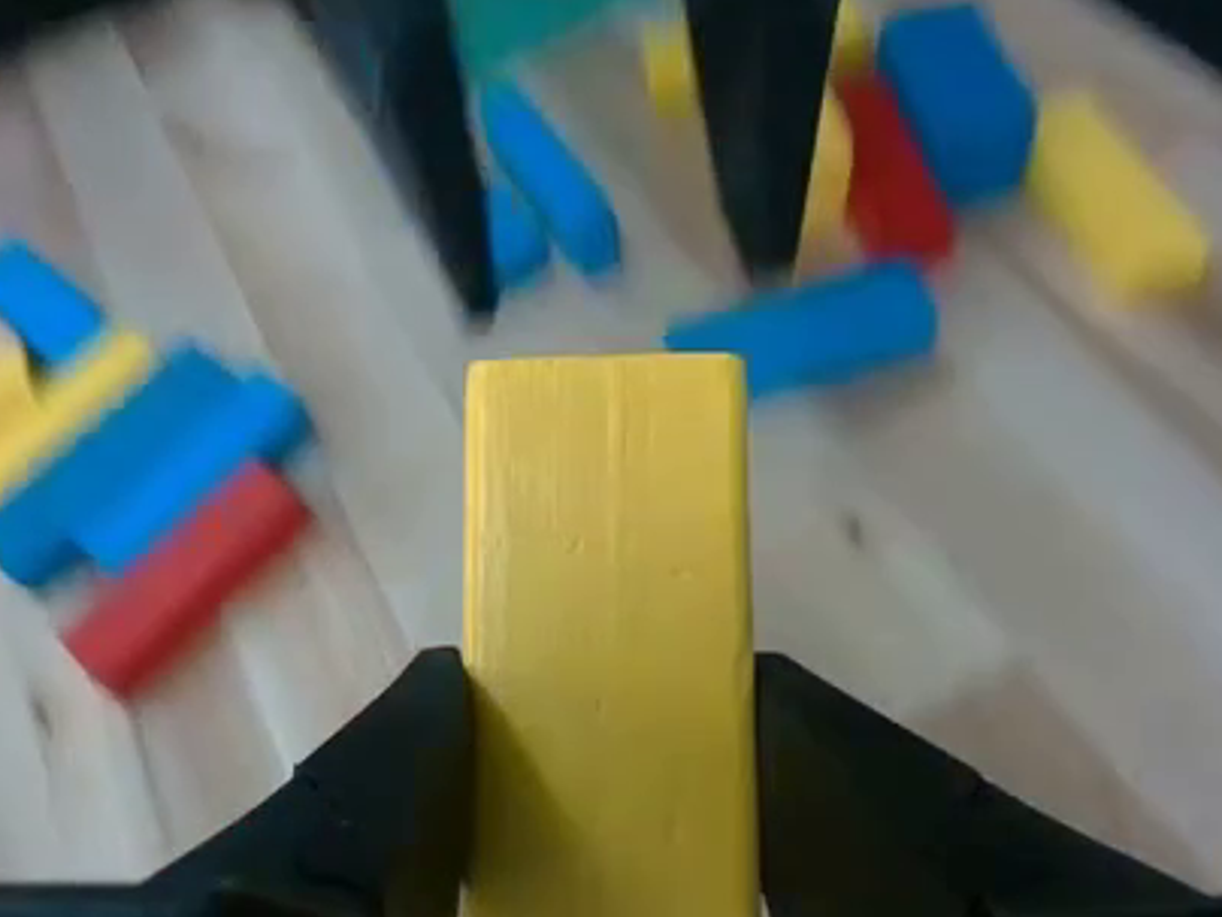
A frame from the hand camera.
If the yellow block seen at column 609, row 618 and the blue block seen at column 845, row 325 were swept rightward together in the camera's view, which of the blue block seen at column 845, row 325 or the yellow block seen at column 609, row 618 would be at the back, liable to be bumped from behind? the yellow block
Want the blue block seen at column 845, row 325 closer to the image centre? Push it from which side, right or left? right
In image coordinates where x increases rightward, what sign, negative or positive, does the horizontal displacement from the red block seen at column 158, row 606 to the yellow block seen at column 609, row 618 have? positive
